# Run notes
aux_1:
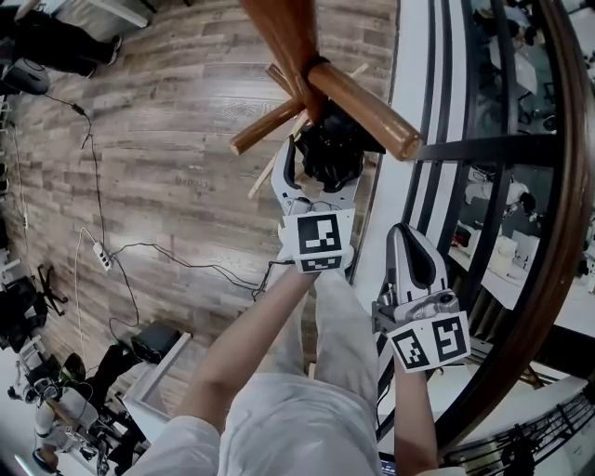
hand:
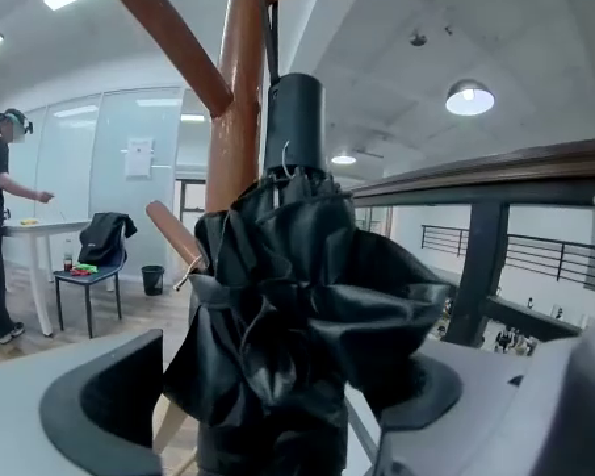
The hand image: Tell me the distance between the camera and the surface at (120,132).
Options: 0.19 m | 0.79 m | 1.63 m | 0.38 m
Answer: 1.63 m
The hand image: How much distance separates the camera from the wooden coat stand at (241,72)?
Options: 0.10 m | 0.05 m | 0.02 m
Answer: 0.10 m
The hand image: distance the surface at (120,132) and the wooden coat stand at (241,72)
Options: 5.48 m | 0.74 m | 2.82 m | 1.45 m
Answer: 2.82 m
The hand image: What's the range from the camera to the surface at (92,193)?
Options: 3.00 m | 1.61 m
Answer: 1.61 m
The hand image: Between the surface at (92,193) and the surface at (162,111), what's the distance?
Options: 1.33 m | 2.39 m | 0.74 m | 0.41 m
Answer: 1.33 m
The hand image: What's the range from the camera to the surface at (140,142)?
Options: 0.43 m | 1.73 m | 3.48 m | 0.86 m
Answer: 1.73 m
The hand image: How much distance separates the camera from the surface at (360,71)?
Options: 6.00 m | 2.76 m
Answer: 2.76 m
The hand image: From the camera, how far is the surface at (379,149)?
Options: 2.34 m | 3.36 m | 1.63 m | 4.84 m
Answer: 4.84 m
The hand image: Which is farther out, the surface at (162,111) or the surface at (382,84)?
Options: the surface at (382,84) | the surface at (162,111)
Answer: the surface at (382,84)
